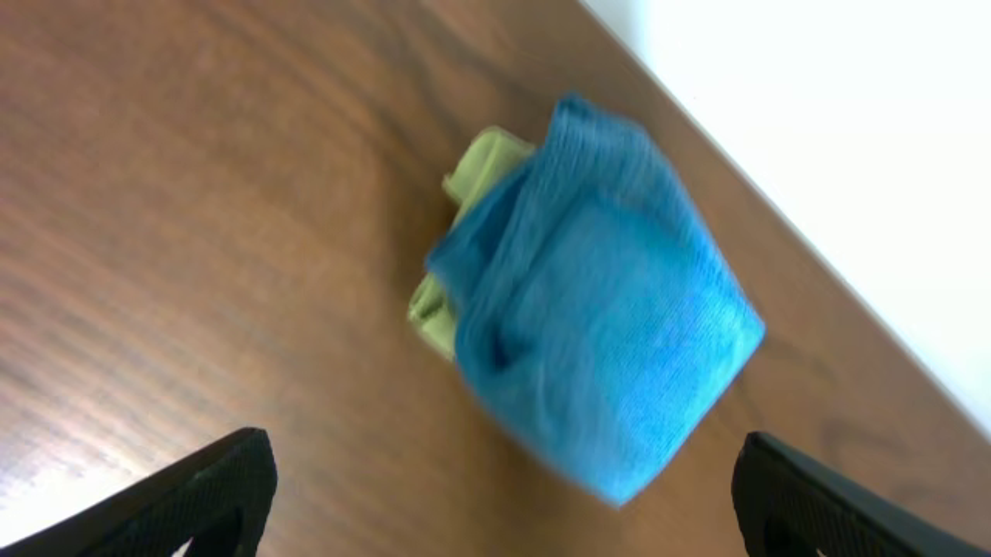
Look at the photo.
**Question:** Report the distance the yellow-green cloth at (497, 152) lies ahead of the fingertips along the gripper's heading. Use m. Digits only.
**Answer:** 0.172

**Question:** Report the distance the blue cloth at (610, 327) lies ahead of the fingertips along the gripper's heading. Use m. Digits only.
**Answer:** 0.114

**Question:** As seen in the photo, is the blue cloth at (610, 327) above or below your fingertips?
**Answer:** above

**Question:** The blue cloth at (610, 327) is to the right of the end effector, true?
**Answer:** yes

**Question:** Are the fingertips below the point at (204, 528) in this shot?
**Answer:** no

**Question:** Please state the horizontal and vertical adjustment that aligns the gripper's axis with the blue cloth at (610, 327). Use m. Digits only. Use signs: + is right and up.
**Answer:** (0.048, -0.041)

